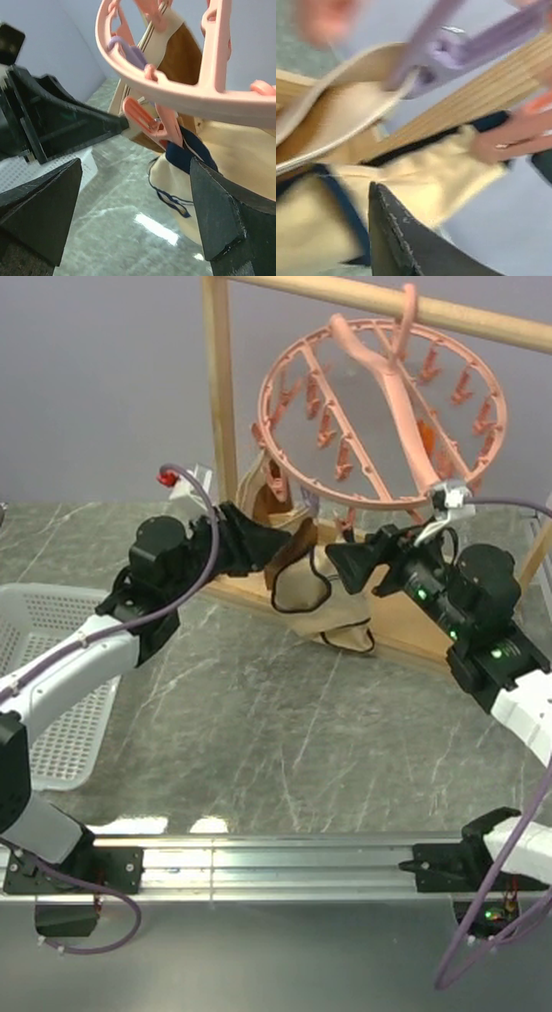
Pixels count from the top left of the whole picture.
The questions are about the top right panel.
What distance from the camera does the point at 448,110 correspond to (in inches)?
21.28

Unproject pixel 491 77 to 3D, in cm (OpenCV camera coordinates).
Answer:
(8.2, -6.6, 51.4)

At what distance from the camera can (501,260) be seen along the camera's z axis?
30.43 inches

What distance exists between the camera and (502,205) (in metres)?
0.754

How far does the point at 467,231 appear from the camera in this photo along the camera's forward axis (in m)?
0.787

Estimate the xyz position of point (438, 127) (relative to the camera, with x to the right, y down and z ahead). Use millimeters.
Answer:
(28, -13, 544)

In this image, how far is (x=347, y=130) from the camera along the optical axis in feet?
0.572

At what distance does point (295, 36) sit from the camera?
0.687m

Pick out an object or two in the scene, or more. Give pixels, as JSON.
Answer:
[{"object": "underwear", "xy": [305, 233]}]

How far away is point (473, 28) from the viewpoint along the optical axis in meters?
0.717

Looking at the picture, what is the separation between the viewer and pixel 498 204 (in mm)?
756
